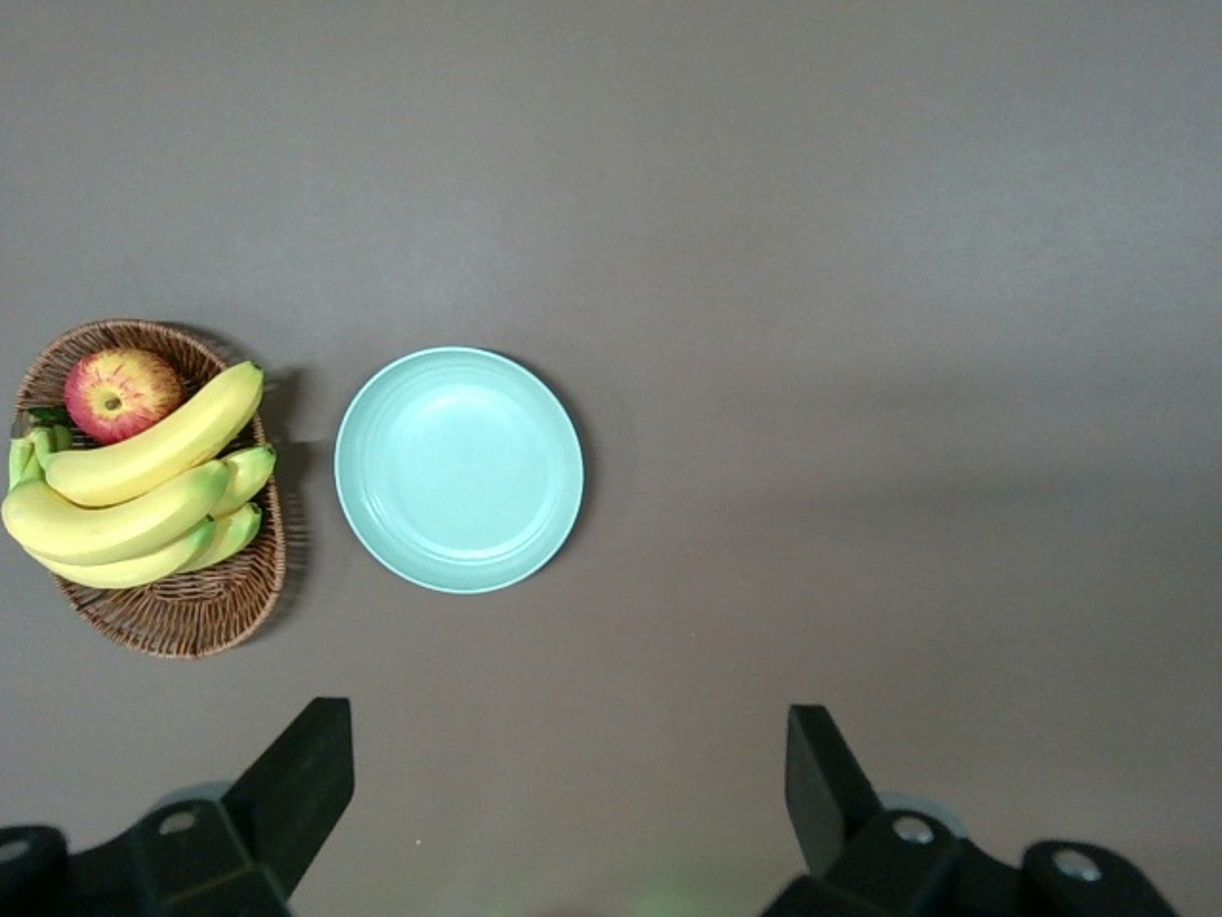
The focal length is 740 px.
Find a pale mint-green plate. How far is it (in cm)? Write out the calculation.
Location: (461, 476)
Opposite edges: (335, 470), (583, 470)
Span in pixels = 583 - 335 = 248 px
Actual span ≈ 19.9 cm
Distance = focal length · actual span / span in pixels = 740 · 19.9 / 248 = 59.4 cm
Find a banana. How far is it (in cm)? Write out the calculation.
Location: (104, 476)
Opposite edges: (58, 492), (260, 395)
Span in pixels = √((260 - 58)² + (492 - 395)²) = 224 px
Actual span ≈ 15.9 cm
Distance = focal length · actual span / span in pixels = 740 · 15.9 / 224 = 52.5 cm
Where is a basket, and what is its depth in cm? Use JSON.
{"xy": [188, 616], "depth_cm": 63.0}
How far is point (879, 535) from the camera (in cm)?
60.7
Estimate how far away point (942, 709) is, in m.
0.64
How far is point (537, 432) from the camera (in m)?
0.59
